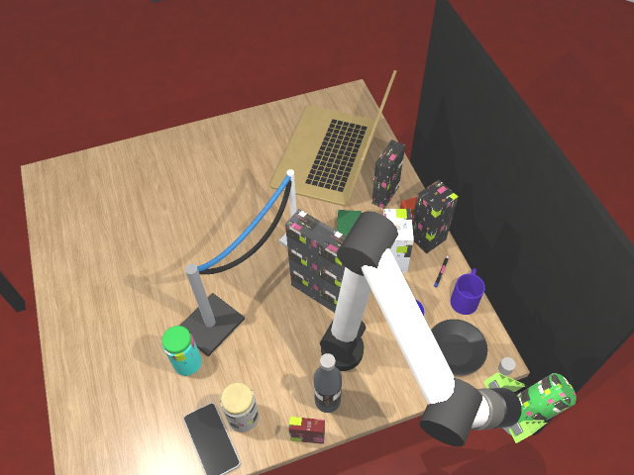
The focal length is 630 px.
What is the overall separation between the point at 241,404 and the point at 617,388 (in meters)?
1.53

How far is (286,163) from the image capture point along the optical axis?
182.3 centimetres

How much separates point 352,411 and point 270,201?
515 mm

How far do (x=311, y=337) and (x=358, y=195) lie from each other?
1.497ft

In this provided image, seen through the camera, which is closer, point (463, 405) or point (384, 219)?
point (463, 405)

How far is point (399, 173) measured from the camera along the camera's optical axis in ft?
5.64

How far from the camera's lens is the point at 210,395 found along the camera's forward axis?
1451 mm

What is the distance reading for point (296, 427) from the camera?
1.32 metres

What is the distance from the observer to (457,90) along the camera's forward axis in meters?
1.93

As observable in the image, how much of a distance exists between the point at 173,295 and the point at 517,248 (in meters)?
1.00

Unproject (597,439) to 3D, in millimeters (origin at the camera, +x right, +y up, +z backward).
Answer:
(950, -685, -2111)

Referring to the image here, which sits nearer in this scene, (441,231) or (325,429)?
(325,429)

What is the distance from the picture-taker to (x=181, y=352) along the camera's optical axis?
1376mm

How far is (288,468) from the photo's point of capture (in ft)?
6.81

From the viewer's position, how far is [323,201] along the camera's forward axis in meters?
1.76

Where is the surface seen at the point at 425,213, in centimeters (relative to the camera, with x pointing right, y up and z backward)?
(26.8, 6.0, -154.6)

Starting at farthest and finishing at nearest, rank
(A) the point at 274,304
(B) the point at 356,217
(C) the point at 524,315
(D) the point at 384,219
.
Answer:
1. (C) the point at 524,315
2. (B) the point at 356,217
3. (A) the point at 274,304
4. (D) the point at 384,219
